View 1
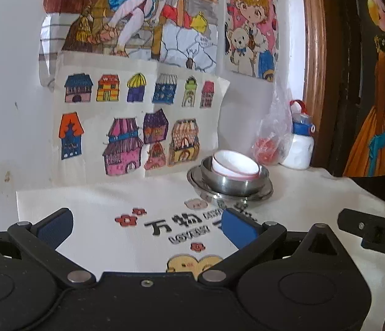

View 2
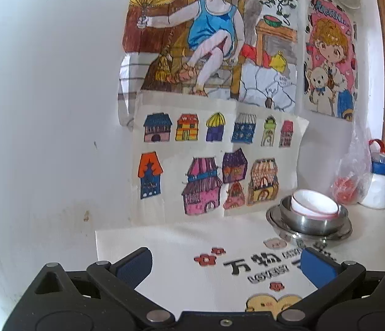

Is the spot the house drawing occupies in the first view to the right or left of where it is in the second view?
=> left
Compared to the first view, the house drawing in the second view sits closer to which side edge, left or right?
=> right
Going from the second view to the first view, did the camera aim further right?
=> yes
